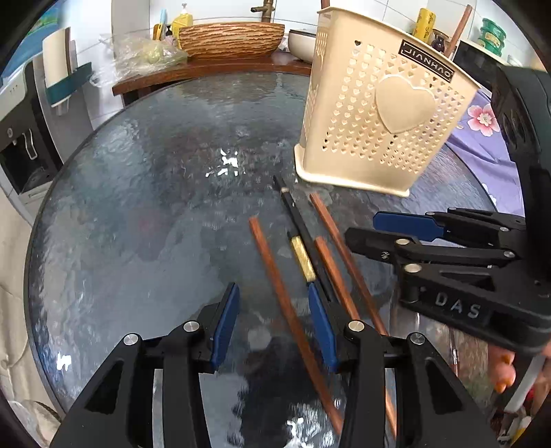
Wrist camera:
How far back from the lens is the spot at (288,114)? Answer: 0.278 m
How far would I have to move to get from the spot at (282,65) to the spot at (155,365) in a straight line? Answer: 0.714 m
For this image, is the camera closer to the spot at (361,304) or not, when compared with the spot at (282,65)? Answer: yes
